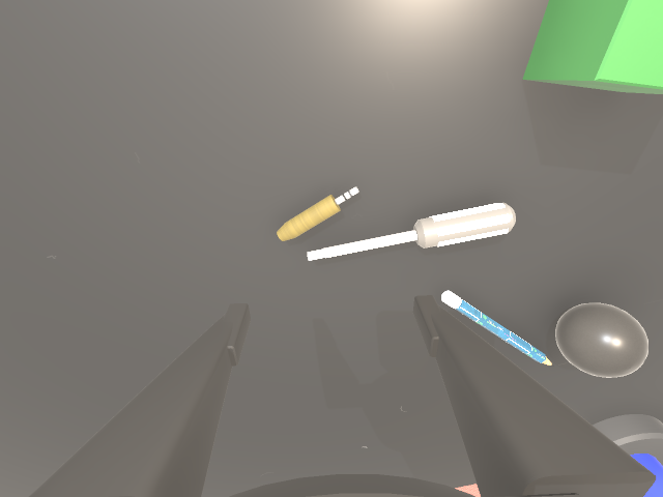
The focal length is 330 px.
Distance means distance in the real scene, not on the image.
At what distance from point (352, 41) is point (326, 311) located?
155 mm

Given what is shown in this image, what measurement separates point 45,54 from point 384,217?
179 mm

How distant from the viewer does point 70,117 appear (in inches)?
6.28

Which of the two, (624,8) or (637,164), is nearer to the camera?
(624,8)

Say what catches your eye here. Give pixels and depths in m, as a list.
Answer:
- plug (313, 215): 0.178 m
- ball (602, 340): 0.192 m
- screwdriver (437, 230): 0.177 m
- pencil (493, 327): 0.223 m

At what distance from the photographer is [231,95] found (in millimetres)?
158

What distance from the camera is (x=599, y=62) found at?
116 mm

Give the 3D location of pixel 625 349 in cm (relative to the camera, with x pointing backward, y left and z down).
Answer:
(-18.8, -16.8, 5.8)

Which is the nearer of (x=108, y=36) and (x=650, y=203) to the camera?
(x=108, y=36)

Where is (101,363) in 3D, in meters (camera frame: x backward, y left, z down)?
(-0.235, 0.165, 0.083)

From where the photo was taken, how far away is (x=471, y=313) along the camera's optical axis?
0.711 feet

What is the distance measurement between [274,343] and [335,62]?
178 mm

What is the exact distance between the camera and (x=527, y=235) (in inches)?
7.87

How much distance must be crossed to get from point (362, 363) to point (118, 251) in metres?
0.179

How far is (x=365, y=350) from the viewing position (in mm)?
239

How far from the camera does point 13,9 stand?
139 mm

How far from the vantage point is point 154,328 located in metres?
0.222

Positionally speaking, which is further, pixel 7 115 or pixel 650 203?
pixel 650 203
